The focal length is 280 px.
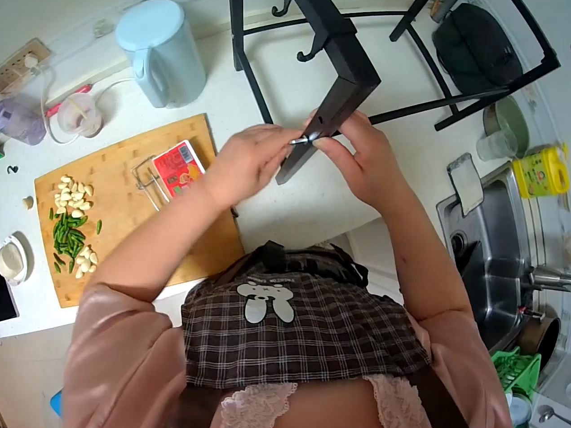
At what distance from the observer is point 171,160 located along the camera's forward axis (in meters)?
0.517

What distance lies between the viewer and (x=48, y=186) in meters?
0.503

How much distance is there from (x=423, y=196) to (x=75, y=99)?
0.898 meters

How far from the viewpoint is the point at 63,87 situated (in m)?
0.478

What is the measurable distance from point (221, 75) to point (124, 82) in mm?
251

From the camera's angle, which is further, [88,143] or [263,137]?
[88,143]

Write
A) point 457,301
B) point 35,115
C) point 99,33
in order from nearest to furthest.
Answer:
1. point 457,301
2. point 99,33
3. point 35,115

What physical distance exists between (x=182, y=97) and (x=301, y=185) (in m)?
0.332

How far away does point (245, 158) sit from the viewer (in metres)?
0.300

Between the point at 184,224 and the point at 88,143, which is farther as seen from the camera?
the point at 88,143

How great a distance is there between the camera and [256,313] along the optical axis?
0.266m

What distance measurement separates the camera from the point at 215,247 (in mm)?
552

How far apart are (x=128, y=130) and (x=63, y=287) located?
0.426 m

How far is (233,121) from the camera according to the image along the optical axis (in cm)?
59.8

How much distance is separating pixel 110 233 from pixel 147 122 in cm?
27.9

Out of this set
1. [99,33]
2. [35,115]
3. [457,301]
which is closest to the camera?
[457,301]

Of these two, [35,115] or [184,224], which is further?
[35,115]

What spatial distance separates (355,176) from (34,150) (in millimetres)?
799

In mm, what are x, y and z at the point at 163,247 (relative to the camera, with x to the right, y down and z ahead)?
(-147, 42, 311)

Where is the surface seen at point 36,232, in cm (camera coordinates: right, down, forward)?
(-62.8, 5.6, 48.8)

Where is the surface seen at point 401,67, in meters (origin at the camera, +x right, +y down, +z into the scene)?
(0.366, -0.433, 0.700)

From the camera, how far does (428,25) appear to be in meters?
0.733

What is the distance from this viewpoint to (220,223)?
55.4 cm
